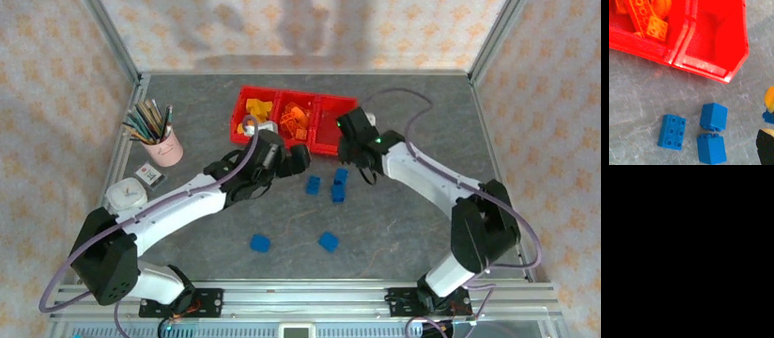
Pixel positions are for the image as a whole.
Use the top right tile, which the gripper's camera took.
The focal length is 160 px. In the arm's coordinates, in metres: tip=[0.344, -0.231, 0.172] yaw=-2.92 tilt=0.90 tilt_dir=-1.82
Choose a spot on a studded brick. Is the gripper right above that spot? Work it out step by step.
Studded brick: pixel (672, 131)
Spot straight below the gripper: (621, 134)
Offset right in the image ≈ 0.069 m
Offset up in the image ≈ 0.004 m
Image right, in the arm's axes = (cos(yaw), sin(yaw)) = (cos(-2.92), sin(-2.92)) = (-0.976, -0.220)
Image up, in the arm's axes = (-sin(yaw), cos(yaw)) = (0.220, -0.976)
Move = offset right * image right + offset up * image up = 0.069 * (-0.976, -0.220) + 0.004 * (0.220, -0.976) = (-0.066, -0.019) m
New position = tip + move = (0.344, -0.231) + (-0.066, -0.019) = (0.278, -0.250) m
Length of the move = sqrt((-0.066)^2 + (-0.019)^2) = 0.069 m
Lined up (within 0.02 m)? 0.069 >= 0.02, so no
